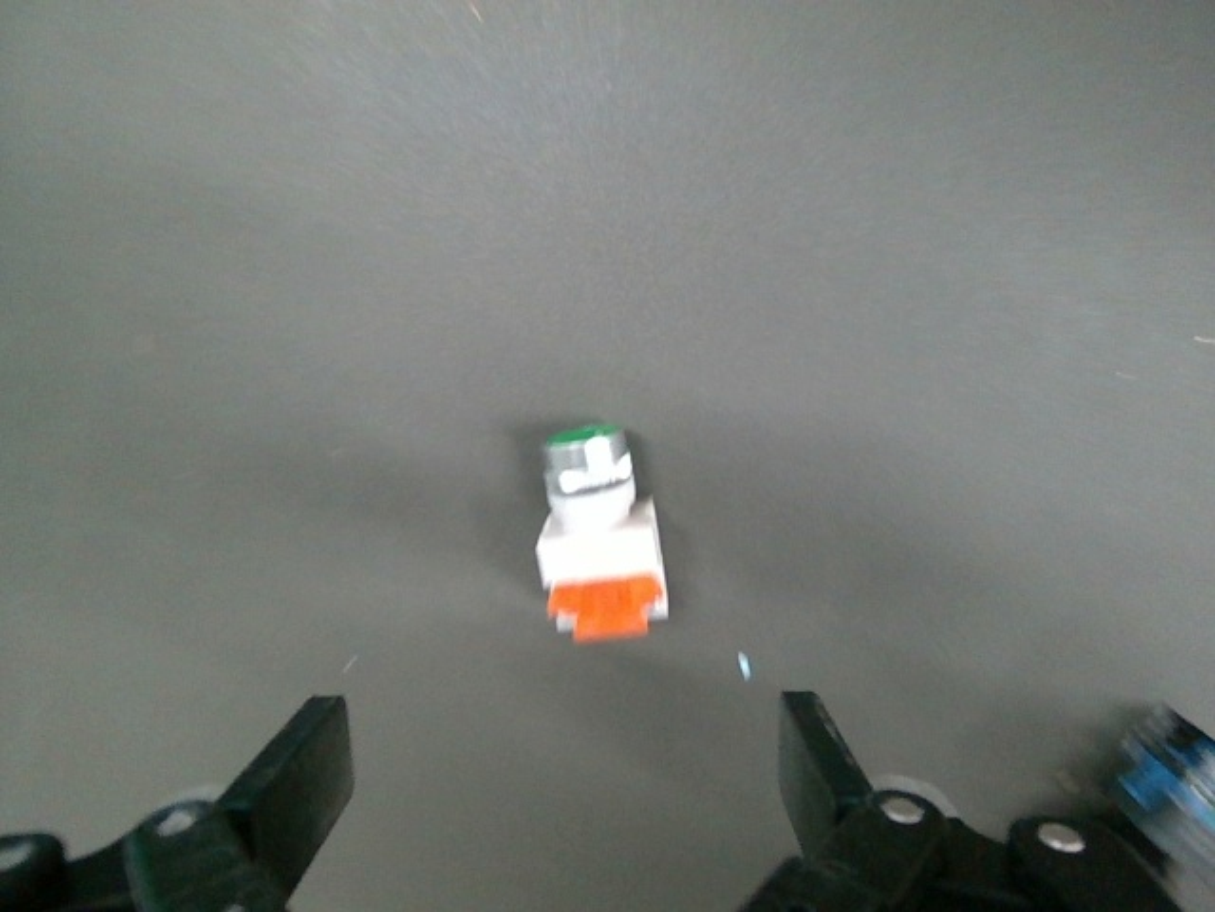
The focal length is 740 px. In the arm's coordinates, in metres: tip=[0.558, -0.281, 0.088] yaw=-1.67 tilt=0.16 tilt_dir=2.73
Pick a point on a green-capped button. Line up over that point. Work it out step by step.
Green-capped button: pixel (602, 532)
Spot straight below the gripper: (591, 606)
Gap right in the image ≈ 0.004 m
Gap up in the image ≈ 0.024 m
Image right, in the arm's axes = (cos(yaw), sin(yaw)) = (cos(-1.67), sin(-1.67)) = (-0.099, -0.995)
Image up, in the arm's axes = (-sin(yaw), cos(yaw)) = (0.995, -0.099)
Move = gap right × image right + gap up × image up = 0.004 × (-0.099, -0.995) + 0.024 × (0.995, -0.099) = (0.023, -0.006) m
Goal = tip + move = (0.558, -0.281) + (0.023, -0.006) = (0.581, -0.287) m
Length of the move = √(0.023² + (-0.006)²) = 0.024 m
Lined up already (within 0.02 m)? 0.024 ≥ 0.02, so no
